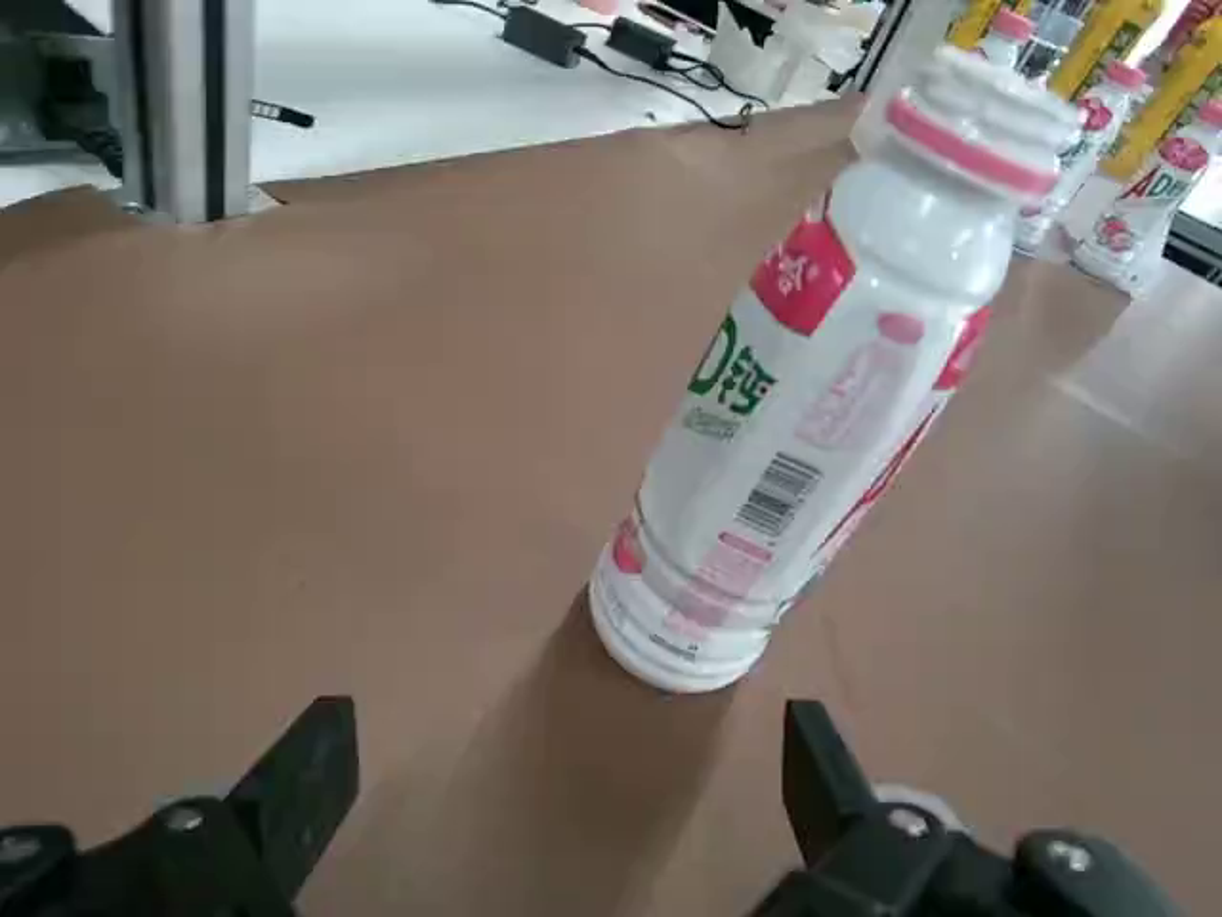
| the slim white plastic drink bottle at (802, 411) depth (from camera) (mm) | 182 |
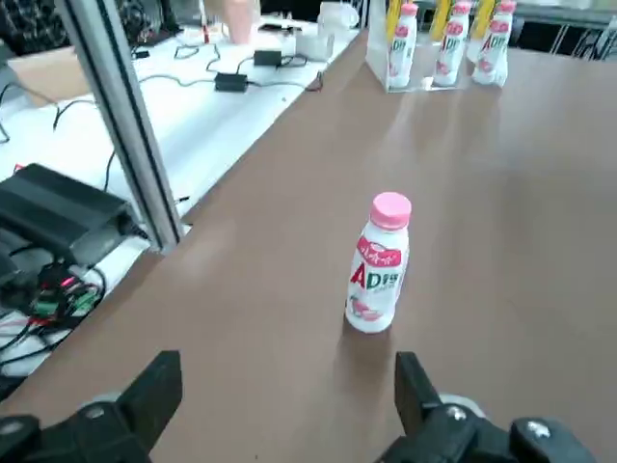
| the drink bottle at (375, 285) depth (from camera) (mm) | 427 |
